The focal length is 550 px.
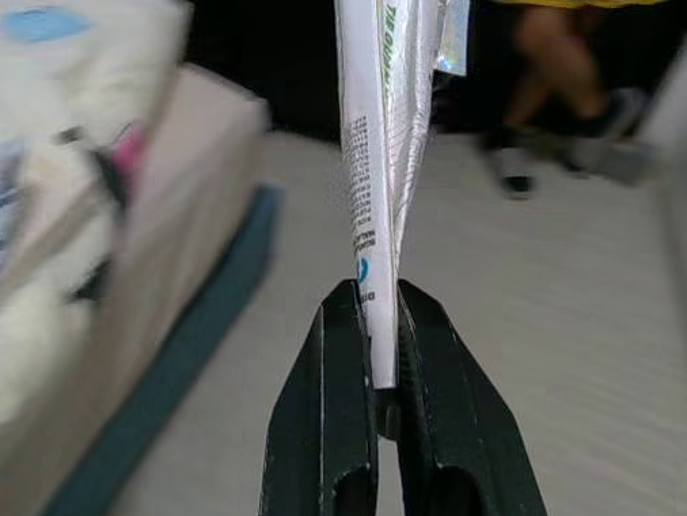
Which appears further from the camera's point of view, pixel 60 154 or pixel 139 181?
pixel 139 181

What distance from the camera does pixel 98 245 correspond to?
0.53m

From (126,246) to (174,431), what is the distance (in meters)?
0.50

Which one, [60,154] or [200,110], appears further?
[200,110]

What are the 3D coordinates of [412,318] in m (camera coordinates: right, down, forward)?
(0.011, 0.009, 0.087)

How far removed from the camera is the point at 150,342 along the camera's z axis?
73.5 cm

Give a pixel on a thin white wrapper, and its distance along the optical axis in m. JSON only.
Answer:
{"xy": [380, 68], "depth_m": 0.111}

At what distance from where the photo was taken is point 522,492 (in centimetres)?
6.7

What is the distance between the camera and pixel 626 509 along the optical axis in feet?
3.08

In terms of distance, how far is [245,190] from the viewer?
0.88m

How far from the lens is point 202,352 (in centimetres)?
101.0

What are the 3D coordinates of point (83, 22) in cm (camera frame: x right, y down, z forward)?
(-38.4, -34.8, 77.6)

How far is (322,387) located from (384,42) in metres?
0.08

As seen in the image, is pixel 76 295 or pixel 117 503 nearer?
pixel 76 295

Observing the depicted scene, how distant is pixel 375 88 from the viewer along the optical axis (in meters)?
0.11

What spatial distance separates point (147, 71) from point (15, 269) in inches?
15.51

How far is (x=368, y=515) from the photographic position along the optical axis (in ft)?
0.23

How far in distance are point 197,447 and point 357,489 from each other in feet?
3.12
